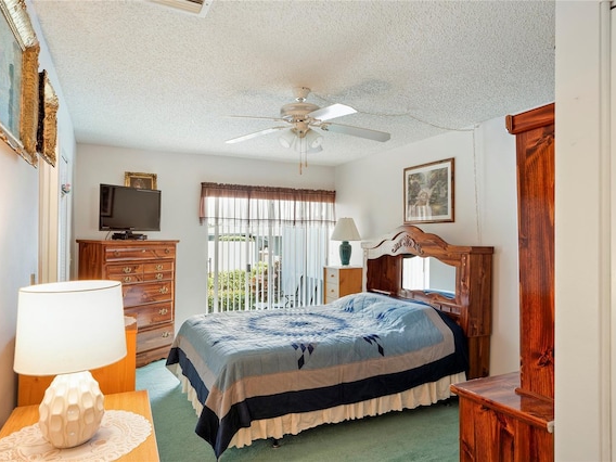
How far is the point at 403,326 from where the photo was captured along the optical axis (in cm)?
332

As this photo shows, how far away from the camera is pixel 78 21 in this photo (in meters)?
2.03

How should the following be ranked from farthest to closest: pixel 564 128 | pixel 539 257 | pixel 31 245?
pixel 31 245 > pixel 539 257 > pixel 564 128

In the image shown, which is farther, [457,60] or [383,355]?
[383,355]

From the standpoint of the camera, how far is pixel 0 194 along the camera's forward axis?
1.37 metres

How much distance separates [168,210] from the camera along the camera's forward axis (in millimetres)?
5201

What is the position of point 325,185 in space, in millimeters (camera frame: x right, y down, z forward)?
(274, -681, 6159)

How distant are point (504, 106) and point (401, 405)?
2.44 metres

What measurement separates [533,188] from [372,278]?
11.0ft

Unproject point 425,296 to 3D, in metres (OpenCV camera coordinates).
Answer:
(1.19, 0.66, 4.08)

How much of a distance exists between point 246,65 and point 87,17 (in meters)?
0.85

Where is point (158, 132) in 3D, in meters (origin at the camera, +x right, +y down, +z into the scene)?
(-1.52, -1.00, 4.20)

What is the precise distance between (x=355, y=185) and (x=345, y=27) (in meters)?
3.69

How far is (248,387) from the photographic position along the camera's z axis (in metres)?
2.53

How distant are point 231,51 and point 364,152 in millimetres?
2994

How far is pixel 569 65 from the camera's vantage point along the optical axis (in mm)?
1156

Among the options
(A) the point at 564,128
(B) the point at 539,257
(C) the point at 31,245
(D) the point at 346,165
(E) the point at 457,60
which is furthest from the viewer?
(D) the point at 346,165

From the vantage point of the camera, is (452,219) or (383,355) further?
(452,219)

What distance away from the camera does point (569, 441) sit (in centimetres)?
116

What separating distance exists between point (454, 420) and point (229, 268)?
11.2 ft

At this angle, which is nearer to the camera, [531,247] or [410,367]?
[531,247]

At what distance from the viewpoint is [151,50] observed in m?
2.33

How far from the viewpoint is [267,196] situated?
5656mm
